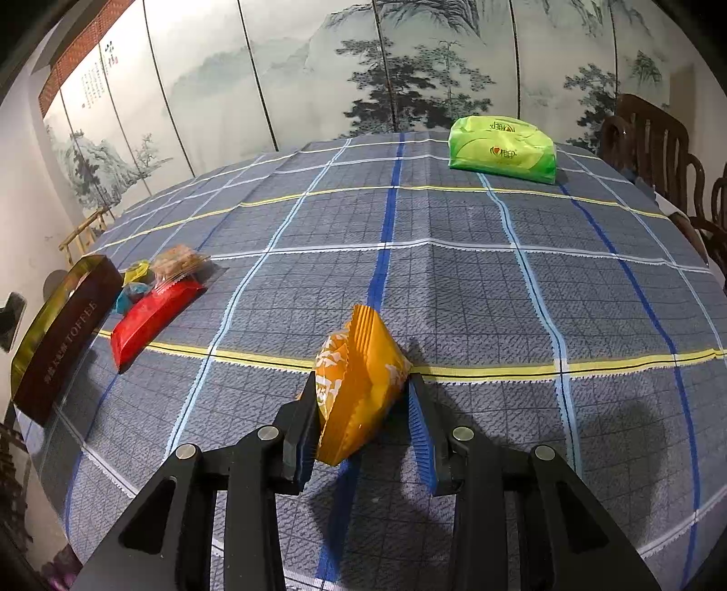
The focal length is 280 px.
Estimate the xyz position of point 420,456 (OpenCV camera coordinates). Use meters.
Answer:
(0.018, 0.048, 0.081)

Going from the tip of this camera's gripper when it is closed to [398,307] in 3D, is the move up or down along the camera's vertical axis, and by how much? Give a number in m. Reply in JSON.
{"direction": "up", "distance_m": 0.037}

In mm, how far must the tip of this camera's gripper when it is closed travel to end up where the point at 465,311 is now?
72

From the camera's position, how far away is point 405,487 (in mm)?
98

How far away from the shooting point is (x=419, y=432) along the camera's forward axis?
8.9 cm

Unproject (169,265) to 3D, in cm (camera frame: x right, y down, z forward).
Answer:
(-17.4, -3.9, 20.4)

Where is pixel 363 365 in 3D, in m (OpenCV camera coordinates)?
(0.000, 0.021, 0.104)

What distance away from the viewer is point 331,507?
96mm

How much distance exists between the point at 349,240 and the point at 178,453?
195 millimetres

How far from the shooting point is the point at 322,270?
20.2 cm

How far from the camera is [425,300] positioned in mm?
166

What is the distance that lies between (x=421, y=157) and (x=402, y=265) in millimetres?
245

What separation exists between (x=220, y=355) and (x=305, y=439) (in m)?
0.11

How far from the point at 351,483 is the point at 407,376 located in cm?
5.3

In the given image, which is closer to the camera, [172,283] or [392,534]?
[392,534]

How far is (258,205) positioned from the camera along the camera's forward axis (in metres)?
0.32

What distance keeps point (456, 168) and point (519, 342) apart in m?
0.26

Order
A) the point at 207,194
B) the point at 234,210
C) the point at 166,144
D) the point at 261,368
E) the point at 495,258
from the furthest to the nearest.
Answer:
the point at 166,144 → the point at 207,194 → the point at 234,210 → the point at 495,258 → the point at 261,368

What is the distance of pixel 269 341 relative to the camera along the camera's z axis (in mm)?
164

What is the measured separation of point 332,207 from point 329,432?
23.3cm

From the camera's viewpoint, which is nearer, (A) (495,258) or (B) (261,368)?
(B) (261,368)

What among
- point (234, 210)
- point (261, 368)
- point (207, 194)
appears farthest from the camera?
point (207, 194)

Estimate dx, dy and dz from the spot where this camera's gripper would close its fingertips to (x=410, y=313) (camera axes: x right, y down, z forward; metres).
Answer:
(0.025, -0.034, 0.032)

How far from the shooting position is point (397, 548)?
80 mm

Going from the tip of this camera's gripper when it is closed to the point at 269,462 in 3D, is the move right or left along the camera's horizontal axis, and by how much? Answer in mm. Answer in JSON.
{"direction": "left", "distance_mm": 28}

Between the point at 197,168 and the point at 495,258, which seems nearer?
the point at 495,258

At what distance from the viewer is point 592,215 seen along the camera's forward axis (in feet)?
0.69
